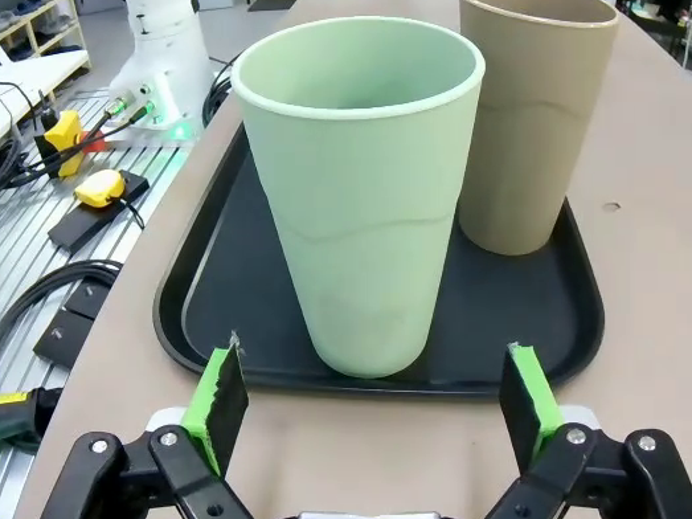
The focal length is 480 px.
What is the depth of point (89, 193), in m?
0.56
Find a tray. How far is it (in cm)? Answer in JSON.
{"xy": [228, 286], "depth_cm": 29.0}
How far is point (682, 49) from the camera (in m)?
2.46
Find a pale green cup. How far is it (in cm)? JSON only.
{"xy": [380, 200], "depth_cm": 14.9}
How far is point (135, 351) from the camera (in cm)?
25.6
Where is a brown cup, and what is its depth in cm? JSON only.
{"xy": [541, 35], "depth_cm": 19.3}
